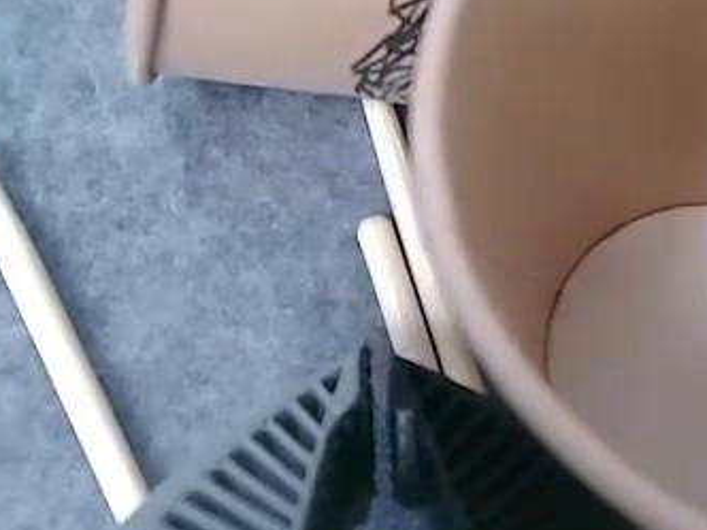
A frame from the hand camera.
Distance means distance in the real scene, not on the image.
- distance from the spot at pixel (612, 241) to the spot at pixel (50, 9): 98 millimeters
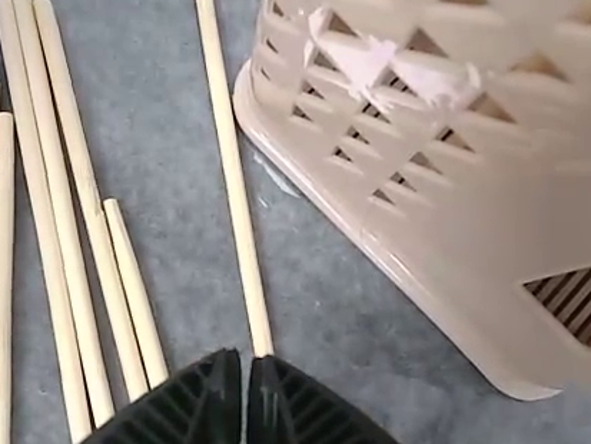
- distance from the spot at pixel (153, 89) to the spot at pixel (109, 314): 72 millimeters
